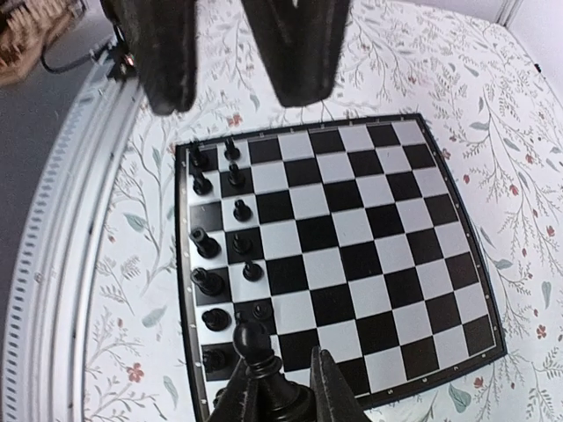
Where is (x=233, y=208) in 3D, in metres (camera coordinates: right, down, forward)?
(-0.045, 0.000, 0.269)

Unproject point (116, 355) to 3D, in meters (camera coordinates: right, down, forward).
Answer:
(-0.155, 0.136, 0.227)

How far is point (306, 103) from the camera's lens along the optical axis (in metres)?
0.065

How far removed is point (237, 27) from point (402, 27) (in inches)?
11.10

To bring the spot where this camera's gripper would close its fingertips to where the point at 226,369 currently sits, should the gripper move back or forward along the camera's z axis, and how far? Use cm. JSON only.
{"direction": "forward", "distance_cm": 11.8}

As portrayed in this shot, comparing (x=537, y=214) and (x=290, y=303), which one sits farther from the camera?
(x=537, y=214)

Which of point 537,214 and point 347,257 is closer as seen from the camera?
point 347,257

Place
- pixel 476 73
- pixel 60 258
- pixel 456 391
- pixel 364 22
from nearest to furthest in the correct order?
pixel 456 391
pixel 60 258
pixel 476 73
pixel 364 22

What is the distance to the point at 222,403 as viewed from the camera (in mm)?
63

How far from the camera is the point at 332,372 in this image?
0.076 metres

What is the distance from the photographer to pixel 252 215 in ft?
0.871

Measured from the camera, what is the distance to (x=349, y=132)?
0.999ft

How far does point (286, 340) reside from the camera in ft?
0.723

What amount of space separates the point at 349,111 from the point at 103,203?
303mm

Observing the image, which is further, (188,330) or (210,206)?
(210,206)

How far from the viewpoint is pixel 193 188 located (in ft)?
0.901

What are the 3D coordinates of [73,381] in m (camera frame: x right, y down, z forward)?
(-0.207, 0.171, 0.212)

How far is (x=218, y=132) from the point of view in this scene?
1.076 feet

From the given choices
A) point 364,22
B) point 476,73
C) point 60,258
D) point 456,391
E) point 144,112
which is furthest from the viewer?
point 364,22

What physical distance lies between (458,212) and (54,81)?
64.2 cm

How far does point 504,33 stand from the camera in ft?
1.497

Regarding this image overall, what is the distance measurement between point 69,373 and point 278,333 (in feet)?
0.722

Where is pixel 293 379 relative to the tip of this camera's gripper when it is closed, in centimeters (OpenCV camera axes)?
(0.7, 8.0, 11.4)

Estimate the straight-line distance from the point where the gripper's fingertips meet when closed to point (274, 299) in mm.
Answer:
143

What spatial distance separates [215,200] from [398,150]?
0.192 meters

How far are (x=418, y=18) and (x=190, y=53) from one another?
0.588 metres

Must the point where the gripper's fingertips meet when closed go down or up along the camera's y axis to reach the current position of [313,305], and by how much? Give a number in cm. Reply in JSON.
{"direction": "down", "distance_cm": 2.5}
